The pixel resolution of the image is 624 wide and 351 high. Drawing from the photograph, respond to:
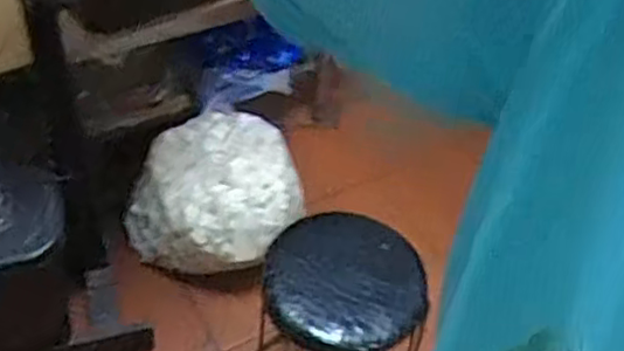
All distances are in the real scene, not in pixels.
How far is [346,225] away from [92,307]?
621 millimetres

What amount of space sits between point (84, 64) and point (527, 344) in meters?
1.623

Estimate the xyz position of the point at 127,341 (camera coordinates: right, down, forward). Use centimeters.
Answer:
(-39.4, 35.4, 165.3)

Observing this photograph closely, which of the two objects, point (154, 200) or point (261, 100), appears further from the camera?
point (261, 100)

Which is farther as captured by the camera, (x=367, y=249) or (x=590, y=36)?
(x=367, y=249)

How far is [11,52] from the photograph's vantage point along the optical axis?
4.388ft

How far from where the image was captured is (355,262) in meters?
1.323

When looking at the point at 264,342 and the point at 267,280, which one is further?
the point at 264,342

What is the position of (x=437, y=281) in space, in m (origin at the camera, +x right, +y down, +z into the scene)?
(0.318, 0.267, 1.921)

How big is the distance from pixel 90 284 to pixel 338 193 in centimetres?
68.5

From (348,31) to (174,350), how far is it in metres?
1.424

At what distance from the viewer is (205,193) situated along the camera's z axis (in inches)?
66.10

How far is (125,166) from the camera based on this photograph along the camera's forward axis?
69.00 inches

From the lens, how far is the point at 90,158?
171.7 centimetres

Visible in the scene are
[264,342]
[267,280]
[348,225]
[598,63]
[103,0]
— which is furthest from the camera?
[264,342]

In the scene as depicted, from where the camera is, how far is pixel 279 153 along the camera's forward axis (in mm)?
1794

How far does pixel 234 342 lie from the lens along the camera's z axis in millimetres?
1721

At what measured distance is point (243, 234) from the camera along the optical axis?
1667 millimetres

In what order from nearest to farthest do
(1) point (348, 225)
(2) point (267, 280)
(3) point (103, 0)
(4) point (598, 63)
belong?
(4) point (598, 63) → (2) point (267, 280) → (1) point (348, 225) → (3) point (103, 0)

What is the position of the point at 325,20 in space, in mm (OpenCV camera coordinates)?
(7, -75, 369)

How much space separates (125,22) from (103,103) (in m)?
0.345

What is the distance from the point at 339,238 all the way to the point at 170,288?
0.567 metres

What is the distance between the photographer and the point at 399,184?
1.966m
